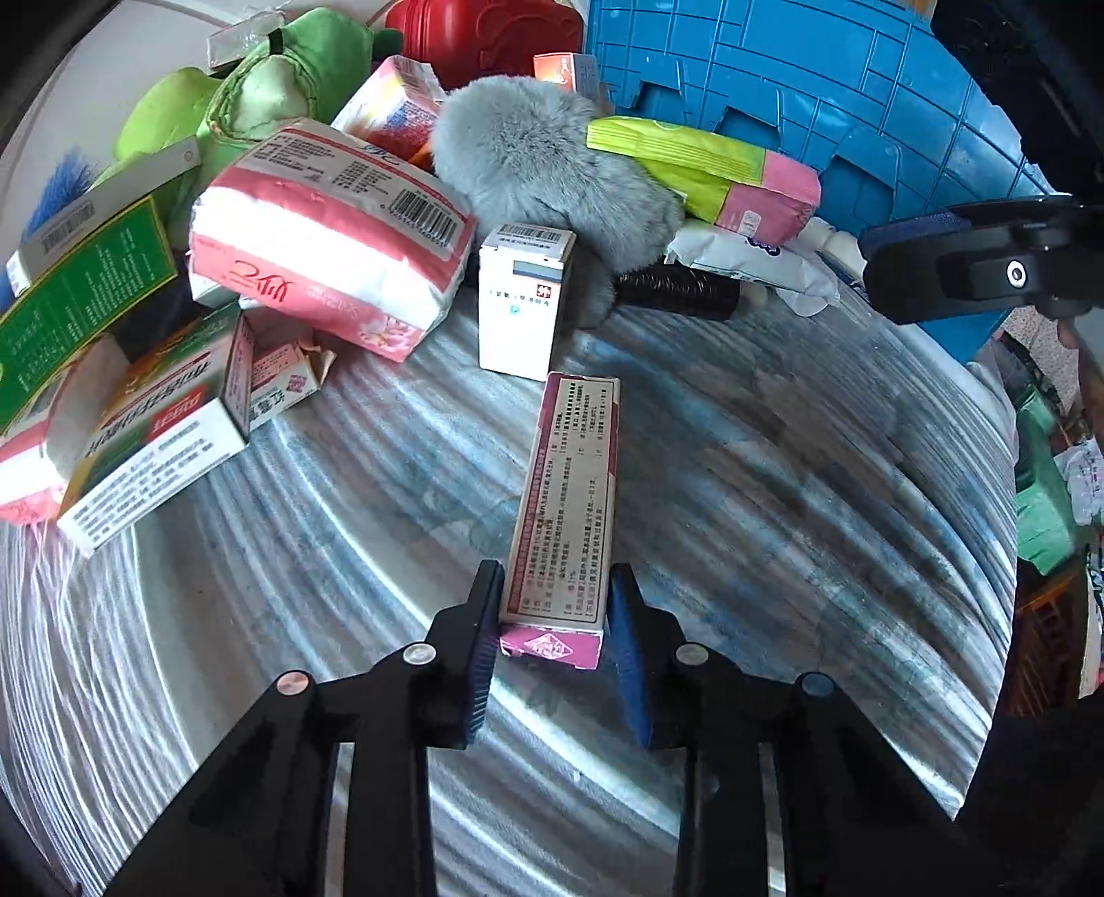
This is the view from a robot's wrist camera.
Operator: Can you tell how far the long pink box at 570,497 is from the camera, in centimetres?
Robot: 12.8 centimetres.
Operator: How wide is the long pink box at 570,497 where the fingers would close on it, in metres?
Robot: 0.028 metres.
